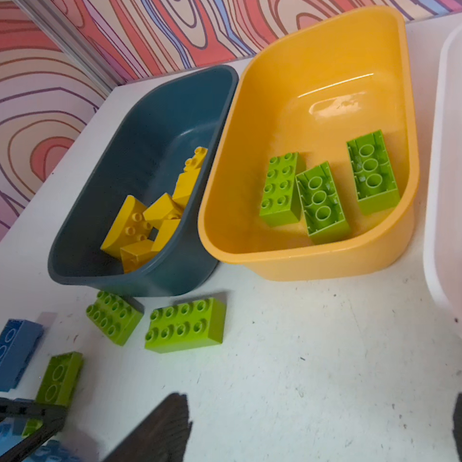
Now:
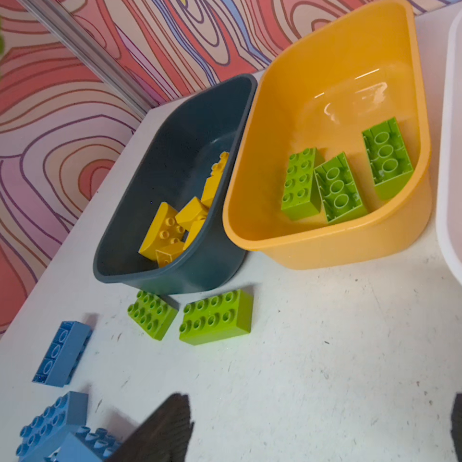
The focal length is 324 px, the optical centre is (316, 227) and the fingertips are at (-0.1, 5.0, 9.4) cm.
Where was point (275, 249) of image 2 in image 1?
[254, 263]
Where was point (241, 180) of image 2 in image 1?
[219, 182]
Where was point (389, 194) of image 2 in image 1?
[374, 213]
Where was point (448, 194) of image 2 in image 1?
[436, 222]
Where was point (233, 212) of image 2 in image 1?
[209, 218]
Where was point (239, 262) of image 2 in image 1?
[212, 267]
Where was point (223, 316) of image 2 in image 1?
[194, 326]
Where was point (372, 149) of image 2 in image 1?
[356, 161]
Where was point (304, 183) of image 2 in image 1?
[284, 190]
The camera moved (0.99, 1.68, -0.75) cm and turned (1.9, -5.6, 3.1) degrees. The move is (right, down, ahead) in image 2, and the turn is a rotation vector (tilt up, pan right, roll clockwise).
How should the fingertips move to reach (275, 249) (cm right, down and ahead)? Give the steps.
Same point in image 1: (254, 263)
Lens distortion: small
Without the rotation = (254, 263) rotated by (-1.9, 5.6, -3.1) degrees = (288, 276)
Shift in y = 276 - 249 = 27 px
Pixels from centre = 276 - 227 = 49 px
Depth = (focal length · move down - pixels from centre · move ahead) / shift = (324 · 1.68 - 49 · (-0.75)) / 27 = (544.32 - (-36.75)) / 27 = 581.07 / 27 = 21.5 cm
Right of the camera = (x - centre x) · depth / focal length = (275 - 316) · 21.5 / 324 = -2.7 cm
Down from the camera = (y - centre y) · depth / focal length = (249 - 227) · 21.5 / 324 = 1.5 cm
From the fingertips = (right, down, depth) - fingertips = (-2.7, 1.5, 21.5) - (-0.1, 5.0, 9.4) = (-2.6, -3.5, 12.1) cm
Between the fingers? no
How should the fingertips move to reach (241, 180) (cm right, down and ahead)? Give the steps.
Same point in image 1: (219, 182)
Lens distortion: small
Without the rotation = (219, 182) rotated by (-1.9, 5.6, -3.1) degrees = (251, 198)
Shift in y = 198 - 180 = 18 px
Pixels from centre = 198 - 227 = -29 px
Depth = (focal length · move down - pixels from centre · move ahead) / shift = (324 · 1.68 - (-29) · (-0.75)) / 18 = (544.32 - 21.75) / 18 = 522.57 / 18 = 29.0 cm
Right of the camera ≈ -6.7 cm
Down from the camera ≈ -3.9 cm
From the fingertips = (right, down, depth) - fingertips = (-6.7, -3.9, 29.0) - (-0.1, 5.0, 9.4) = (-6.6, -8.9, 19.6) cm
Between the fingers? no
